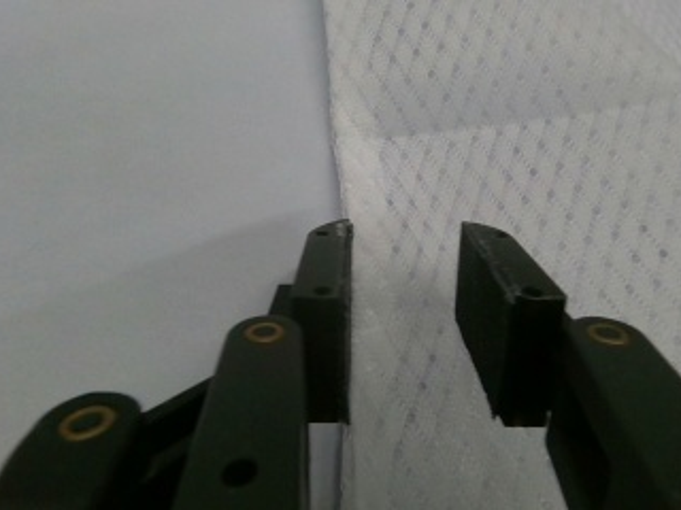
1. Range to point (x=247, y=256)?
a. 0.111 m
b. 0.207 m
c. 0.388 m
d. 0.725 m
a.
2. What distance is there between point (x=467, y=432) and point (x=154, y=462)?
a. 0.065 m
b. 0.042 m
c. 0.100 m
a.
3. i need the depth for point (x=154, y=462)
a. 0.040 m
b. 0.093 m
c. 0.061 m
c.
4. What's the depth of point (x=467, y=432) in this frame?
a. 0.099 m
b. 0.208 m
a.
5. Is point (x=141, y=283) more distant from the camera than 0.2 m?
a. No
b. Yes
a.
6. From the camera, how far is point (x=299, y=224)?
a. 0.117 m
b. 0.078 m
a.
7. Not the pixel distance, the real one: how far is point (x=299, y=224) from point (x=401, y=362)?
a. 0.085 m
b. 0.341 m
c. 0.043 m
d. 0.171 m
c.
